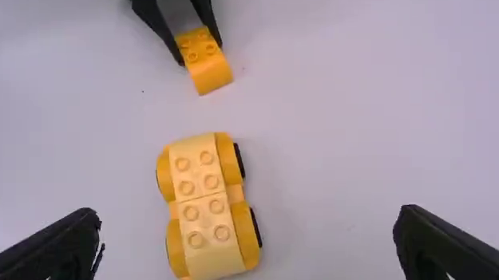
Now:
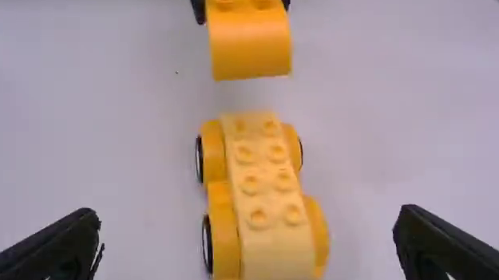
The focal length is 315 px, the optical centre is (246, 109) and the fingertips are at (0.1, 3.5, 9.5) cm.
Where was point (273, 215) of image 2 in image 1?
[207, 236]
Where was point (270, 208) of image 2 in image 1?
[204, 231]
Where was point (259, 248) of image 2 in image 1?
[196, 260]
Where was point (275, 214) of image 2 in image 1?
[208, 234]
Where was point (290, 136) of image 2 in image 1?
[226, 157]
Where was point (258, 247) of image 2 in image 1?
[196, 259]
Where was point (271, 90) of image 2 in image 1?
[220, 99]
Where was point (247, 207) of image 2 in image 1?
[187, 231]
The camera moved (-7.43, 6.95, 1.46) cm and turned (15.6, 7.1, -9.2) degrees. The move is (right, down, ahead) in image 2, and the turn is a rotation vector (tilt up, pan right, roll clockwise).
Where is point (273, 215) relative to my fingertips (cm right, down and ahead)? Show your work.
Same point in image 1: (207, 236)
Lens distortion: small
Without the rotation = (207, 236) rotated by (-15.6, -7.1, 9.2) degrees = (124, 343)
Disparity in x = 124 - 273 = -149 px
Pixels from centre = 124 - 246 = -122 px
Depth = (focal length * move right - pixels from centre * move ahead) / disparity = (315 * (-7.43) - (-122) * 1.46) / (-149) = (-2340.45 - (-178.12)) / (-149) = -2162.33 / (-149) = 14.5 cm
Right of the camera = (x - centre x) * depth / focal length = (273 - 246) * 14.5 / 315 = 1.2 cm
Down from the camera = (y - centre y) * depth / focal length = (215 - 109) * 14.5 / 315 = 4.9 cm
From the fingertips = (right, down, depth) - fingertips = (1.2, 4.9, 14.5) - (0.1, 3.5, 9.5) = (1.1, 1.4, 5.0) cm
Between the fingers? no
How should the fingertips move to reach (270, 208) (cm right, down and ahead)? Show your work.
Same point in image 1: (204, 231)
Lens distortion: small
Without the rotation = (204, 231) rotated by (-15.6, -7.1, 9.2) degrees = (122, 336)
Disparity in x = 122 - 270 = -148 px
Pixels from centre = 122 - 246 = -124 px
Depth = (focal length * move right - pixels from centre * move ahead) / disparity = (315 * (-7.43) - (-124) * 1.46) / (-148) = (-2340.45 - (-181.04)) / (-148) = -2159.41 / (-148) = 14.6 cm
Right of the camera = (x - centre x) * depth / focal length = (270 - 246) * 14.6 / 315 = 1.1 cm
Down from the camera = (y - centre y) * depth / focal length = (208 - 109) * 14.6 / 315 = 4.6 cm
From the fingertips = (right, down, depth) - fingertips = (1.1, 4.6, 14.6) - (0.1, 3.5, 9.5) = (1.0, 1.1, 5.1) cm
Between the fingers? no
